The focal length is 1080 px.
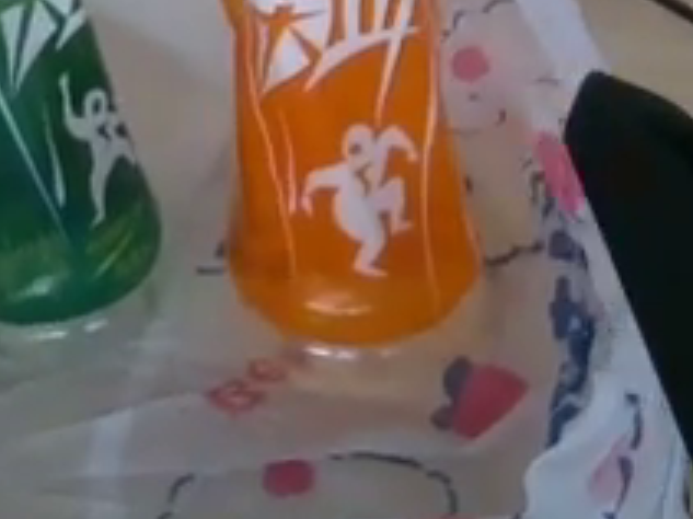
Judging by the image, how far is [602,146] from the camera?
0.118 meters

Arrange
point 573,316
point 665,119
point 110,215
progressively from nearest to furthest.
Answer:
point 665,119 < point 573,316 < point 110,215

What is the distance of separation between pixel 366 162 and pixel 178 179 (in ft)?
0.367

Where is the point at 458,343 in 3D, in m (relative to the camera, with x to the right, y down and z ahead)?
(0.029, 0.023, 0.318)

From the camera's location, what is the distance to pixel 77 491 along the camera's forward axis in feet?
0.916

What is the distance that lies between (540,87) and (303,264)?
7.8 centimetres

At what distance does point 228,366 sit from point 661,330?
21.6cm

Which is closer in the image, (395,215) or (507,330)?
(395,215)

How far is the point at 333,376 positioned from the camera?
0.312m

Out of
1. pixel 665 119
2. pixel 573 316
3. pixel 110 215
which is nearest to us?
pixel 665 119

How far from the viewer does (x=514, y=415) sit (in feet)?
0.963

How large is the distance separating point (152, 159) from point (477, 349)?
11.5 cm

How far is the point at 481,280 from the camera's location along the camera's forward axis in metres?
0.334

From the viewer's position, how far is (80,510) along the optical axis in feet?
0.901

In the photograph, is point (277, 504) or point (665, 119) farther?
point (277, 504)

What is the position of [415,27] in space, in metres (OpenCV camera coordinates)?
(0.015, -0.052, 0.247)

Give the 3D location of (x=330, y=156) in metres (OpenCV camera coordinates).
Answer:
(-0.005, -0.024, 0.259)

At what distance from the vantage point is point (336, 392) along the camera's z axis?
30.7 centimetres

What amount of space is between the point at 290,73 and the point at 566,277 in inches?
3.17

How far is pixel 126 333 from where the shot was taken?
0.323 m

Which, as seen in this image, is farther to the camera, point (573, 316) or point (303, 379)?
point (303, 379)

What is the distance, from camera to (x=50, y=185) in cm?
28.4

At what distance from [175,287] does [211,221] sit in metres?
0.033
